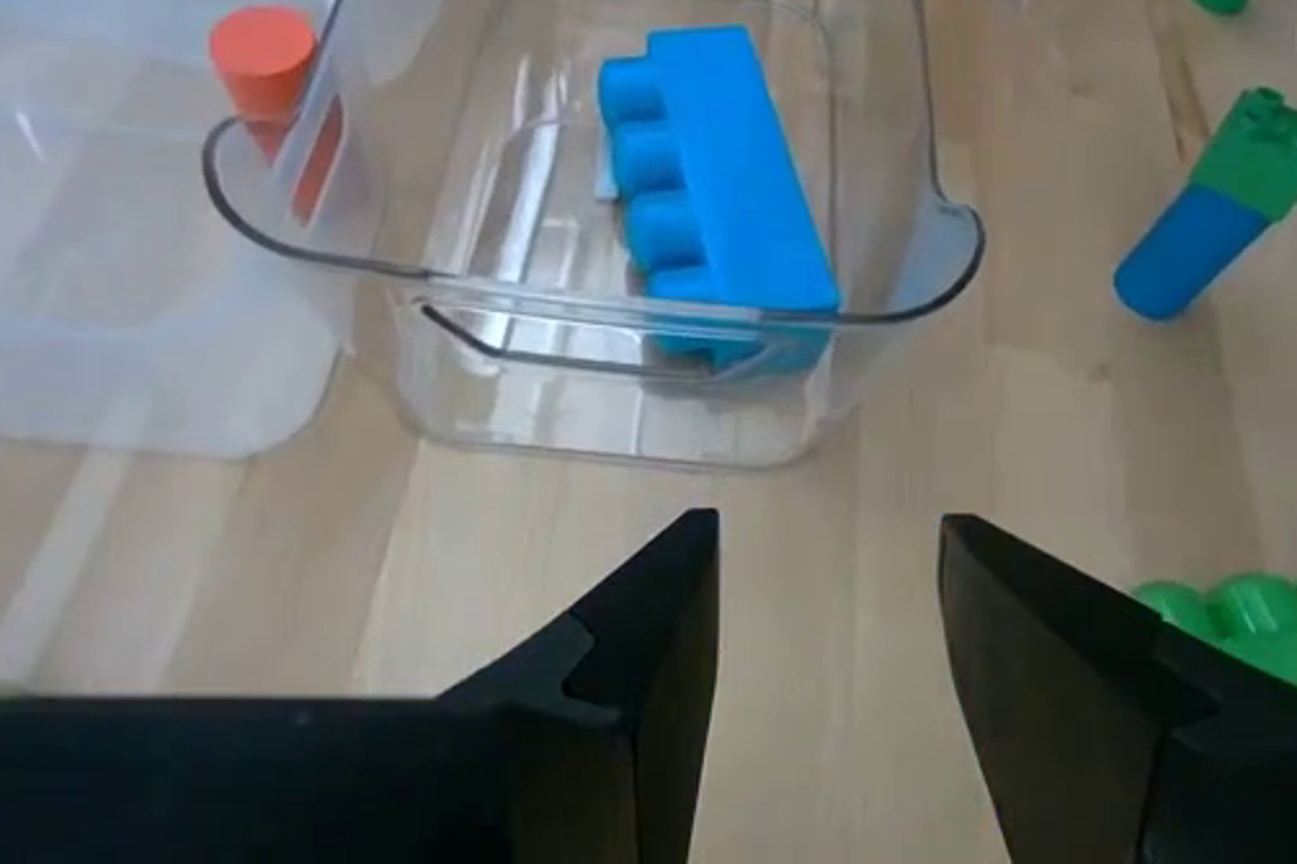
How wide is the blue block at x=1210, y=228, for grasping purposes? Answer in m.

0.027 metres

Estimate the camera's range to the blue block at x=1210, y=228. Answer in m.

0.283 metres

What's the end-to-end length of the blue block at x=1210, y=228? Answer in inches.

2.1 inches

